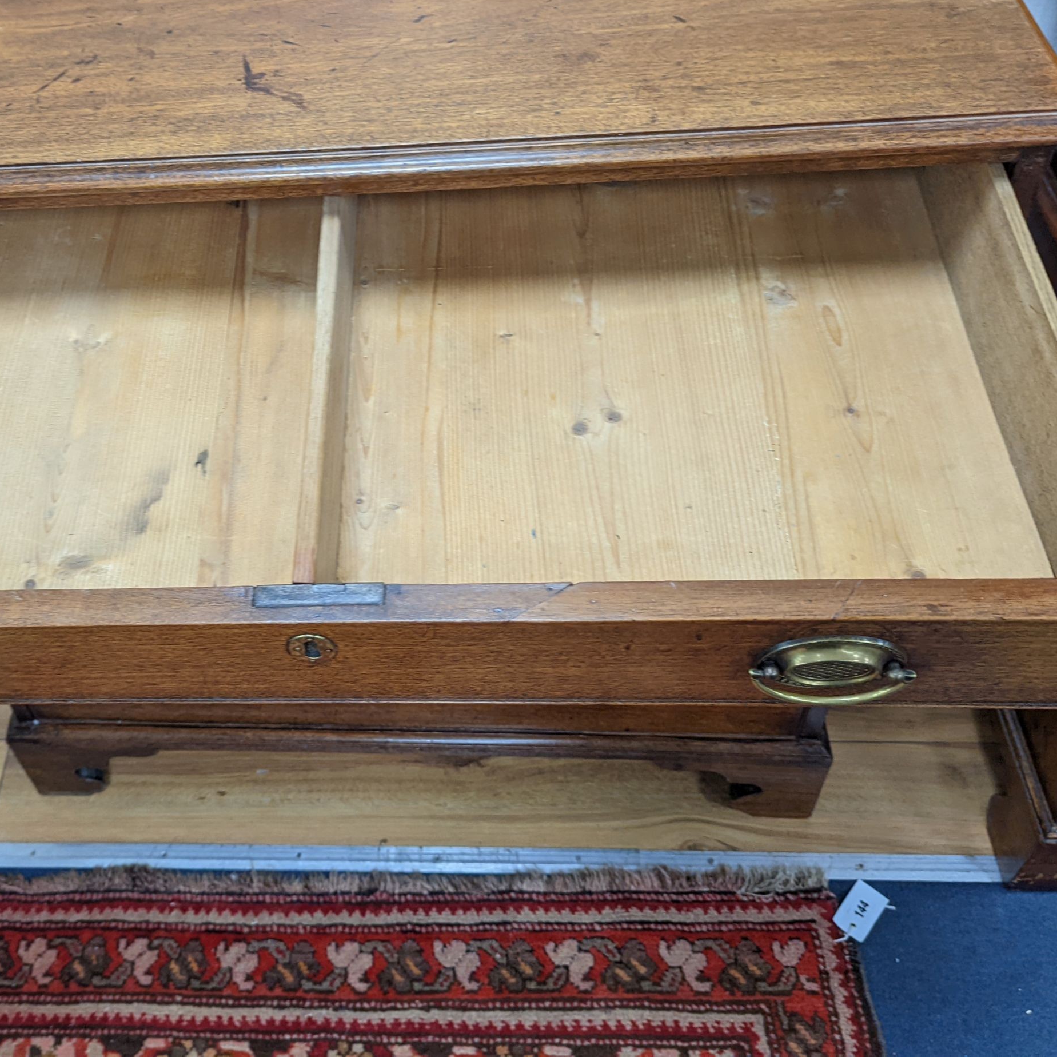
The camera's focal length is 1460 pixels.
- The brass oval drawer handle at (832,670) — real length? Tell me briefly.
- About 3.5 inches, I think.
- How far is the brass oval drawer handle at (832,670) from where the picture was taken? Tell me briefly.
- I'd estimate 30.7 inches.
